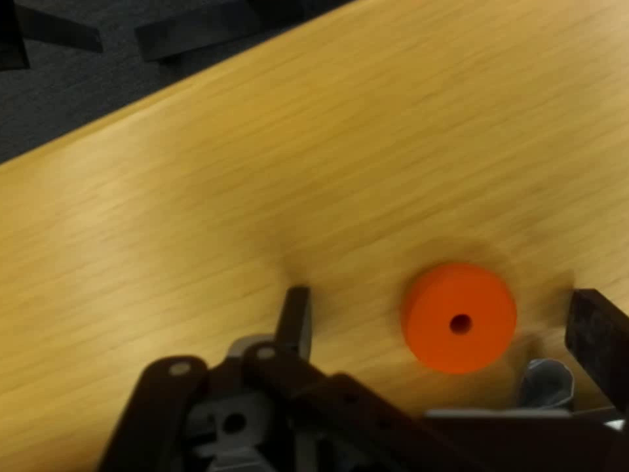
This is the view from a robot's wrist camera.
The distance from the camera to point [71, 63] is 1.169 meters.
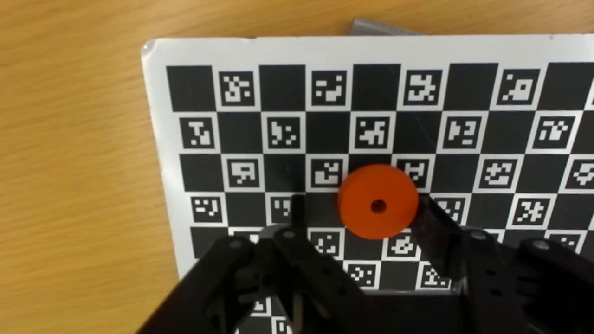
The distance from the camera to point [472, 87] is 0.145 meters.
